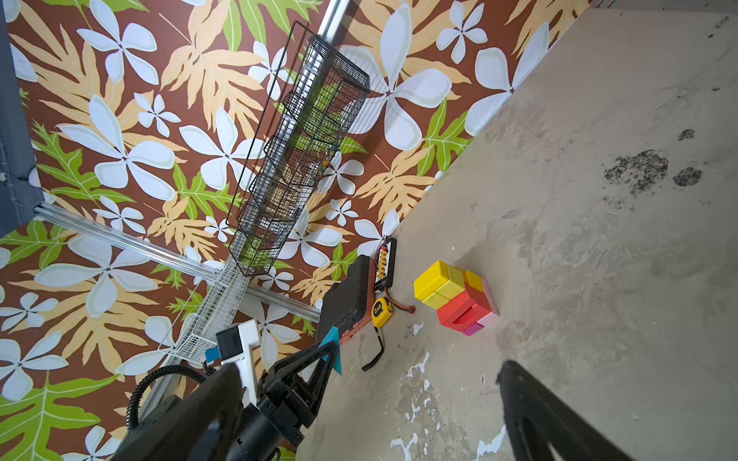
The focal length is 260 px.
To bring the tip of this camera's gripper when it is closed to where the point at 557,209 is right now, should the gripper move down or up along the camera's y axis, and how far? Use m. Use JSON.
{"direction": "up", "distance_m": 0.076}

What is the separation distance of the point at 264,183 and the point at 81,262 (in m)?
0.606

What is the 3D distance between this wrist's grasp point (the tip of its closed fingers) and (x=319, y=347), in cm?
27.4

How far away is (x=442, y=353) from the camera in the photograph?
0.426m

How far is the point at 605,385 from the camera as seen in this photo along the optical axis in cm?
24.3

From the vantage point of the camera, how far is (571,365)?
0.271m

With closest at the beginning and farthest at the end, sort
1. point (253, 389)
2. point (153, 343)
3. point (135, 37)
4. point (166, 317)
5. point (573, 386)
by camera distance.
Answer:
point (573, 386)
point (253, 389)
point (135, 37)
point (153, 343)
point (166, 317)

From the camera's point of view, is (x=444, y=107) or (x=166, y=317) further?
(x=166, y=317)

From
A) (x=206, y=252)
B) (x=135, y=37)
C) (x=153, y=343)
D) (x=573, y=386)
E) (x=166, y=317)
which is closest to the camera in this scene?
(x=573, y=386)

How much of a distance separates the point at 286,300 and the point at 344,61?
0.844m

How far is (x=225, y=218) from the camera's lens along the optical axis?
81.2 centimetres

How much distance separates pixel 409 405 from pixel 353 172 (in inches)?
20.44

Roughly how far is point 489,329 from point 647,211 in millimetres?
217

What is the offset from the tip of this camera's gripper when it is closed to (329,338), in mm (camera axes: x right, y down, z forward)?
(-53, 92, 266)

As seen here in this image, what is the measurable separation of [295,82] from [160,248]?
0.740m

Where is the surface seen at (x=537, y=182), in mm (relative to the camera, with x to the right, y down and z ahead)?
(262, -68, 402)

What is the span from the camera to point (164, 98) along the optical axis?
0.595 meters

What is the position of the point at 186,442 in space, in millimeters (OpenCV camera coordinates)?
(-49, 54, 70)

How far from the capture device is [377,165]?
0.702 meters

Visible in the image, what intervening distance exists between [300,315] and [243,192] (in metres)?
0.549

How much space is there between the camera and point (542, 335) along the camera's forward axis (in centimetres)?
30.8

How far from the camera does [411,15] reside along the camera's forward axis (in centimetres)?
50.6

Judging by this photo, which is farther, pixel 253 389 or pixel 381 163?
pixel 381 163

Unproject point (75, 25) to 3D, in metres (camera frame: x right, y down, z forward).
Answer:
(-0.578, -0.378, 0.512)

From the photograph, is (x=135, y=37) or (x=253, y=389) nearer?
(x=253, y=389)

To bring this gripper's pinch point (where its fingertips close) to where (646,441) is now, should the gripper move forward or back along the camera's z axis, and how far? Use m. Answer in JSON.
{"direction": "forward", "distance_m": 0.114}

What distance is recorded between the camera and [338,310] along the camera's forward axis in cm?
74.5
